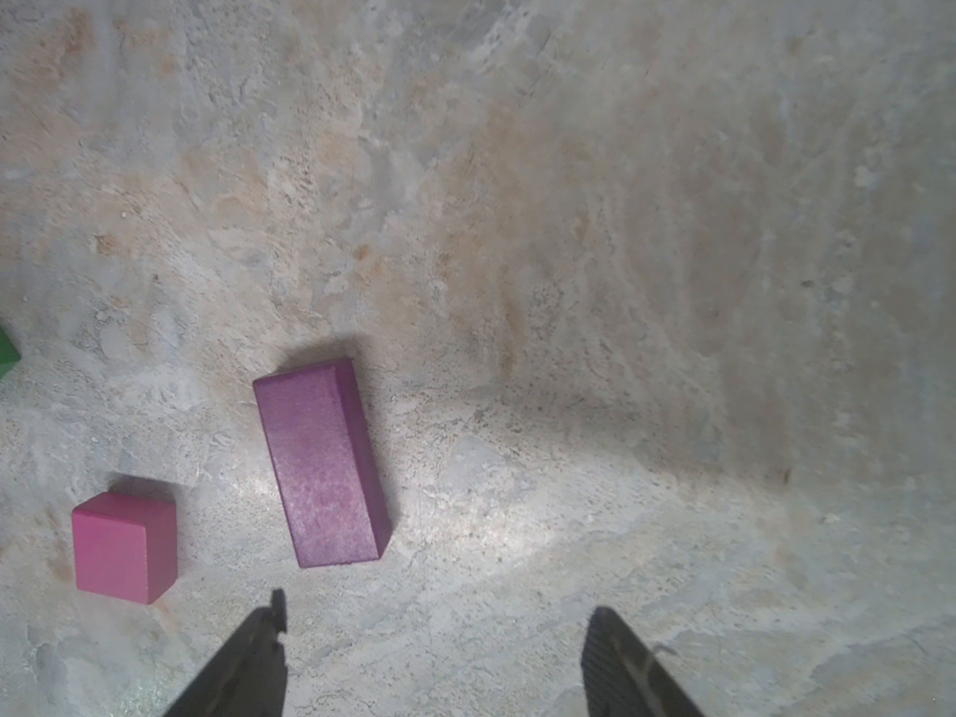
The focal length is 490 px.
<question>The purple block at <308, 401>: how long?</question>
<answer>2.3 inches</answer>
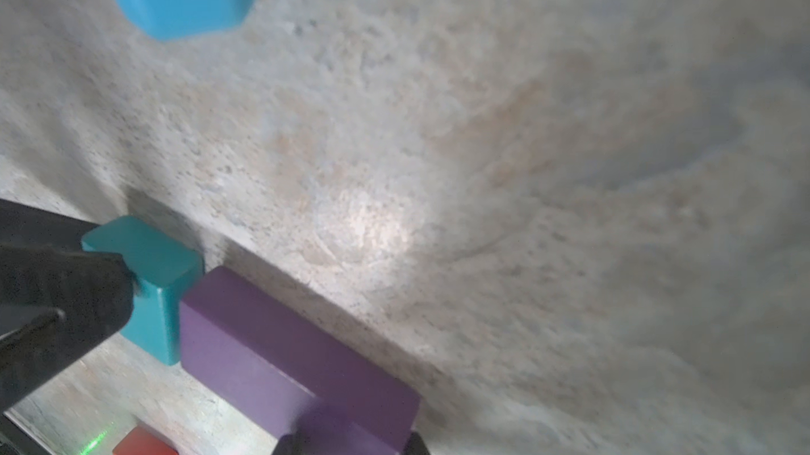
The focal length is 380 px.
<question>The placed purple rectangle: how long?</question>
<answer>2.4 inches</answer>
